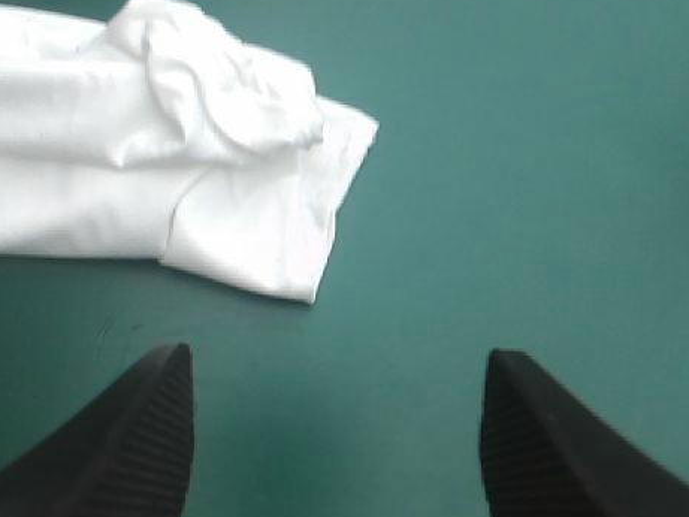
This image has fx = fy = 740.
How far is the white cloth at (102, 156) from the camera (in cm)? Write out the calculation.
Physical span ≈ 13.4 cm
Opposite edges: (90, 256), (121, 10)
Span in the image = √((121 − 90)² + (256 − 10)²) = 248 px
Depth = focal length × physical span / span in the image = 740 × 13.4 / 248 = 40.0 cm
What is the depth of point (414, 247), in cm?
38.4
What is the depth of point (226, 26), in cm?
41.3
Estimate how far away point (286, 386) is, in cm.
35.8
